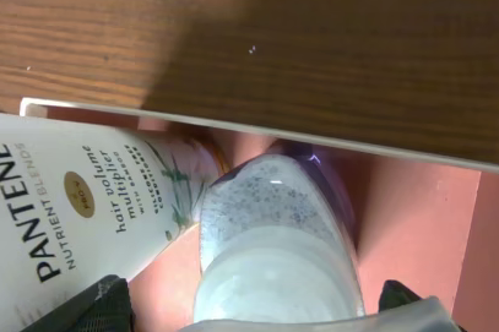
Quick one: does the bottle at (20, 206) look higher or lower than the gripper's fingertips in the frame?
higher

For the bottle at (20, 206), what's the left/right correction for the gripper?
2.0 in left

